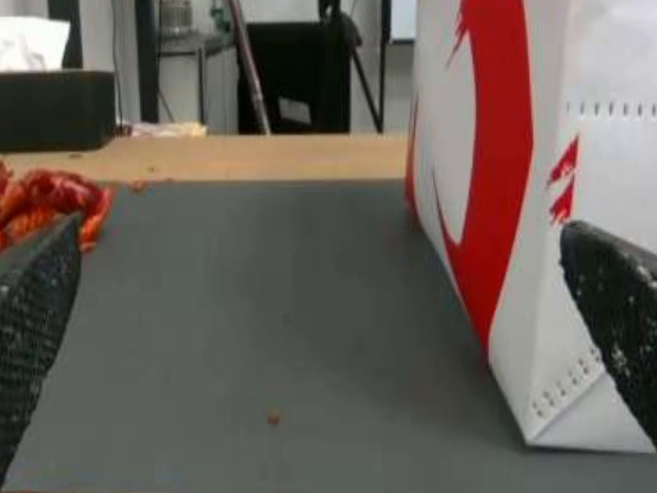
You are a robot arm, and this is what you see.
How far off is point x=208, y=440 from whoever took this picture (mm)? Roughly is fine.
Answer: 222
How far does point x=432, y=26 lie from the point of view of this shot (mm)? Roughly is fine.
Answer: 313
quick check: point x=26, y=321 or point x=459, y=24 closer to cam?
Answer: point x=26, y=321
